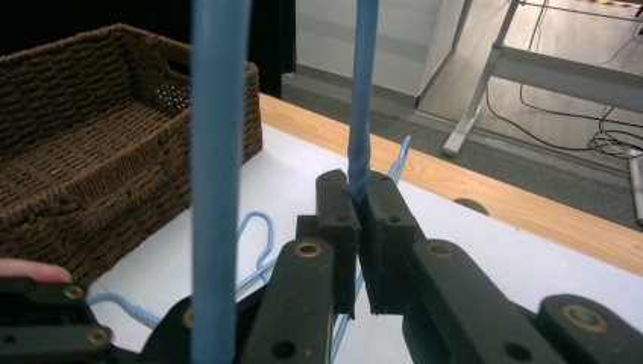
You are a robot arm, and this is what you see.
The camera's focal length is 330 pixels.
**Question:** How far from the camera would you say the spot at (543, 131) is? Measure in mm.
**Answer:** 1675 mm

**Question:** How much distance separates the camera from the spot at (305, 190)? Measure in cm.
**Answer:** 40.9 cm

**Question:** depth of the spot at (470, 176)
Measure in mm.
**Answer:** 470 mm

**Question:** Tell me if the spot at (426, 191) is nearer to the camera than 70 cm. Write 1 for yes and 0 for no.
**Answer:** 1

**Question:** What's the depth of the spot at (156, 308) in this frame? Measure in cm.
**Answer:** 29.4 cm

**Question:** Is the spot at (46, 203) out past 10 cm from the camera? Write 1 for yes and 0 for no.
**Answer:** 1

